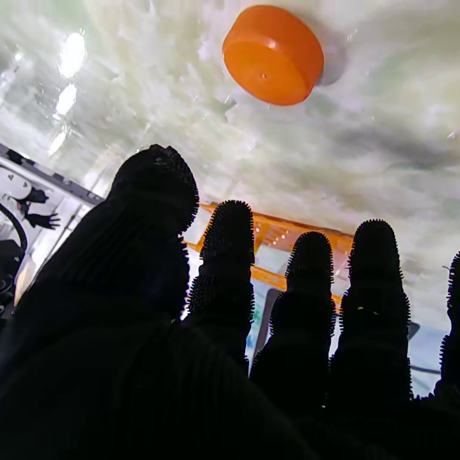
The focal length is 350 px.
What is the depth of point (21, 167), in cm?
139.8
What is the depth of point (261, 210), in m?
0.341
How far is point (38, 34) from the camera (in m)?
0.200
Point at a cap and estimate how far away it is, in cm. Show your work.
Position in the image: (273, 54)
Endpoints: (231, 28), (317, 82)
Span in pixels = sqrt((317 - 231)^2 + (82 - 28)^2) = 102 px
Actual span: about 3.4 cm
Depth = focal length * actual span / span in pixels = 350 * 3.4 / 102 = 11.7 cm
